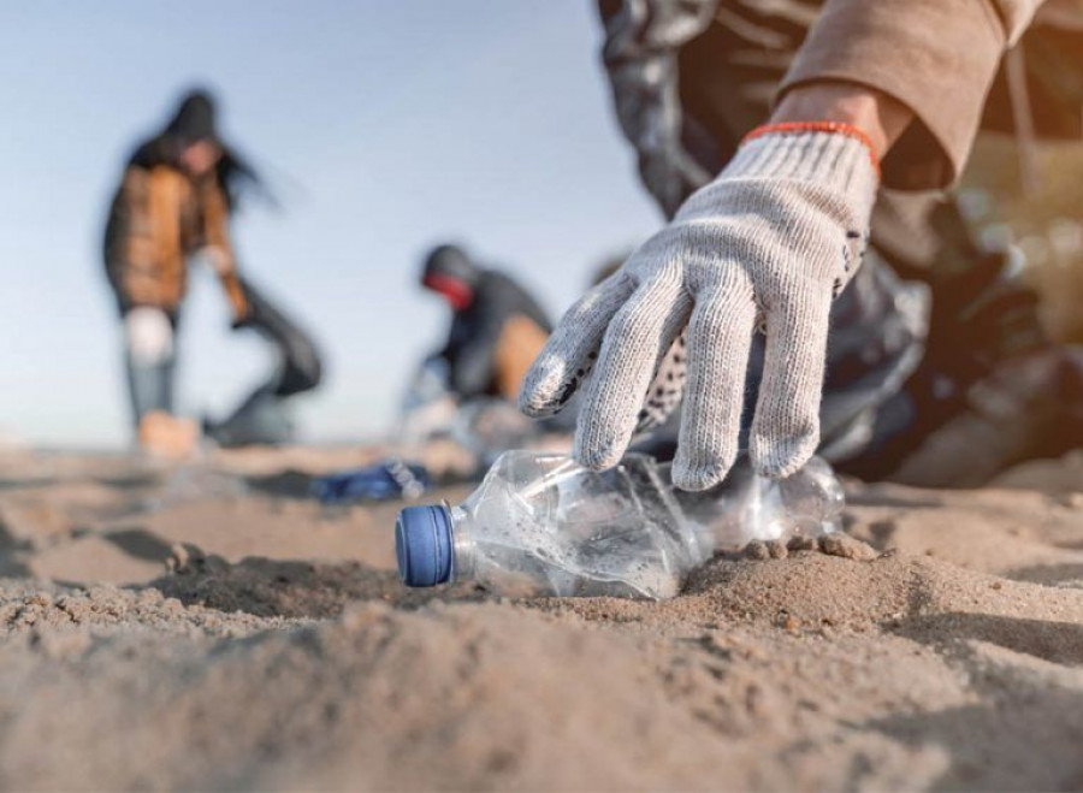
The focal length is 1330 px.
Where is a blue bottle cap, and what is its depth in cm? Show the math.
Location: (424, 545)
Opposite edges: (424, 507), (424, 585)
Span in the image = 585 - 507 = 78 px
True span: about 3.1 cm
Depth = focal length * true span / span in the image = 1330 * 3.1 / 78 = 52.9 cm
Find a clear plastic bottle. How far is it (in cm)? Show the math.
Location: (604, 527)
Opposite edges: (395, 542), (842, 502)
Span in the image = sqrt((842 - 395)^2 + (542 - 502)^2) = 449 px
True span: about 20.3 cm
Depth = focal length * true span / span in the image = 1330 * 20.3 / 449 = 60.1 cm
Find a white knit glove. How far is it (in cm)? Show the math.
Location: (720, 309)
Opposite edges: (590, 465), (864, 140)
Span in the image = sqrt((864 - 590)^2 + (465 - 140)^2) = 425 px
True span: about 17.3 cm
Depth = focal length * true span / span in the image = 1330 * 17.3 / 425 = 54.1 cm
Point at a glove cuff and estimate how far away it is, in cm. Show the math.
Location: (810, 158)
Opposite edges: (738, 149), (877, 165)
Span in the image = sqrt((877 - 738)^2 + (165 - 149)^2) = 140 px
True span: about 6.3 cm
Depth = focal length * true span / span in the image = 1330 * 6.3 / 140 = 59.9 cm
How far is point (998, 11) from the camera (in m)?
0.649
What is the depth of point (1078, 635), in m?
0.477
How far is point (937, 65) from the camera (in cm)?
62.5
